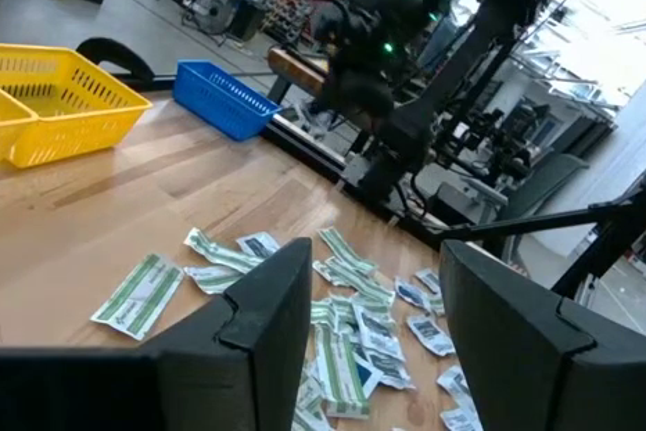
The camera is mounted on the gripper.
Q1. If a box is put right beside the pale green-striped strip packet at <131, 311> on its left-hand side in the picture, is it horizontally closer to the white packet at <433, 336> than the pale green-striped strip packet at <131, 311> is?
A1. No.

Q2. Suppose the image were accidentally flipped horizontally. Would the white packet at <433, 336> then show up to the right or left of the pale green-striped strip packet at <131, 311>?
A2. Left.

